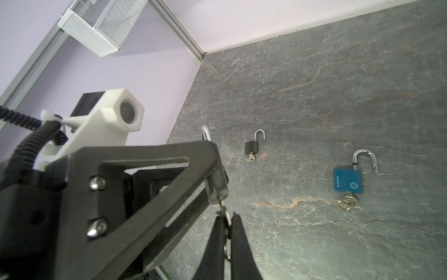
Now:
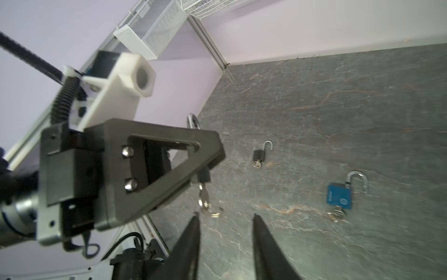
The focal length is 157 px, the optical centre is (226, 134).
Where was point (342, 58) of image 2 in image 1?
[328, 28]
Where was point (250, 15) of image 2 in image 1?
out of view
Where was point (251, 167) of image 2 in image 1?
[244, 162]
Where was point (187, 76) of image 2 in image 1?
[161, 71]
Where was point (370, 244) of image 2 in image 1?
[390, 230]
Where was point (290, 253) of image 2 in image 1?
[301, 254]
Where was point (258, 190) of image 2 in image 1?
[255, 187]
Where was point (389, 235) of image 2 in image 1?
[410, 216]
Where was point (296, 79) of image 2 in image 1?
[282, 58]
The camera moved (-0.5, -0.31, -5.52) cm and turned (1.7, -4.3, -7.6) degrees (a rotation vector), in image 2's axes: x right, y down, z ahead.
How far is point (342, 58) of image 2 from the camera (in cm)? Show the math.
In image 1: (328, 28)
Lens distortion: small, but non-square pixels can throw off triangulation
Depth ≈ 44.7 cm
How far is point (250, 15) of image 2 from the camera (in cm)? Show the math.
In image 1: out of view, so can't triangulate
Depth ≈ 54.7 cm
